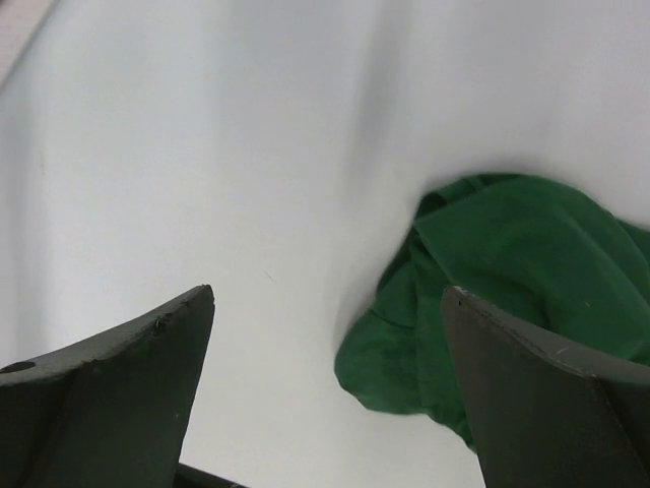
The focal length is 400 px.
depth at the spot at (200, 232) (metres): 0.389
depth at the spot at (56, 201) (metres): 0.418
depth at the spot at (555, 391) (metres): 0.076
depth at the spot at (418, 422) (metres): 0.386
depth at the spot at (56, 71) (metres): 0.384
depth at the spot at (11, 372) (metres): 0.070
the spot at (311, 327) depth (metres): 0.387
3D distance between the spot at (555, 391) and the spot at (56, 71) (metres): 0.481
